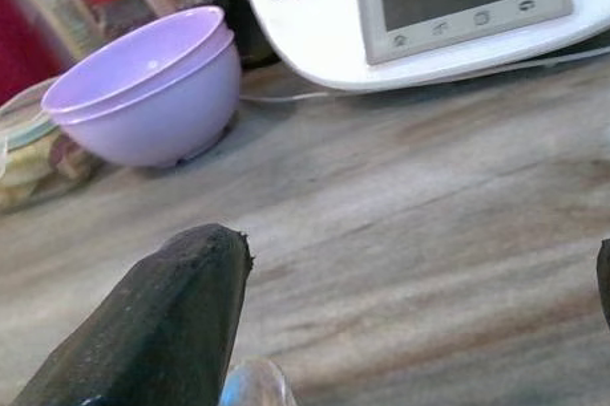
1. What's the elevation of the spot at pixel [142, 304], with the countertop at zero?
11.6 centimetres
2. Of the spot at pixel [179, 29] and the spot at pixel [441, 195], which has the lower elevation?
The spot at pixel [441, 195]
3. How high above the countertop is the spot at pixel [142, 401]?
11.0 centimetres
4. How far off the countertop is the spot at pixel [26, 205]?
0.0 centimetres
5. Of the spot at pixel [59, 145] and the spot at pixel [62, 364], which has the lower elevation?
The spot at pixel [59, 145]
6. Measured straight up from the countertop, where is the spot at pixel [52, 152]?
3.5 centimetres
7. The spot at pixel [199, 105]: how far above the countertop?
4.0 centimetres
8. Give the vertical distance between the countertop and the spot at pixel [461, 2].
5.1 centimetres
